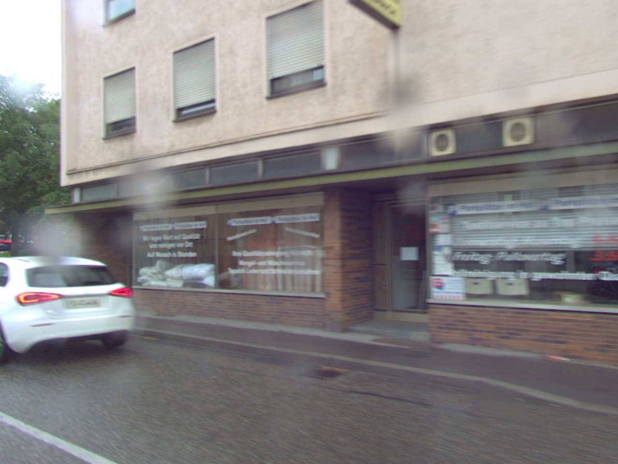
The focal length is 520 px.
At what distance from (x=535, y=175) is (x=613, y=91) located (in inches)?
51.4

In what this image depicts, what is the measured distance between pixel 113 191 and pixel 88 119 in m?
2.31

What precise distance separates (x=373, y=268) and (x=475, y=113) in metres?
3.29

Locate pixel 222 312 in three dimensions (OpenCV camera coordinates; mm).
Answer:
(-1698, 1554, 10350)

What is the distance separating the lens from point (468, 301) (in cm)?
715

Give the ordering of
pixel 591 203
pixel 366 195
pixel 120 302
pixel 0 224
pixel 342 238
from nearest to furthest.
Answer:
pixel 591 203 → pixel 120 302 → pixel 342 238 → pixel 366 195 → pixel 0 224

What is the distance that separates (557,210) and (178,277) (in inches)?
311

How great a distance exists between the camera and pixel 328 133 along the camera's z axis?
8.27 metres

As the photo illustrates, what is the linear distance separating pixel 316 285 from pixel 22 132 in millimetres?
28870

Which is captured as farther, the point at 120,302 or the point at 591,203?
the point at 120,302

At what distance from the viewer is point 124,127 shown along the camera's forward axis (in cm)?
1256

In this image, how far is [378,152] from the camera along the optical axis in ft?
30.7

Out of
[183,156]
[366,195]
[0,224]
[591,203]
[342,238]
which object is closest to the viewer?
[591,203]

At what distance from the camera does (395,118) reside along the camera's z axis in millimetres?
7515

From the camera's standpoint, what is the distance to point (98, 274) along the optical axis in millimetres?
6774

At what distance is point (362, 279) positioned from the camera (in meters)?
8.75

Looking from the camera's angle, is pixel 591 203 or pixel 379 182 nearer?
pixel 591 203

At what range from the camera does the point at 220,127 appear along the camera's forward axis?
1021cm

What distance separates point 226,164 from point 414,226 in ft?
12.9

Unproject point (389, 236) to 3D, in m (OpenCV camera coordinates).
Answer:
(1.50, 0.09, 9.50)

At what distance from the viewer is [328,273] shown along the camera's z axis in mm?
8647

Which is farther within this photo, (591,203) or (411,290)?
(411,290)

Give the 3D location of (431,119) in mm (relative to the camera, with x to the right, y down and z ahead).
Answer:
(1751, -1563, 7258)
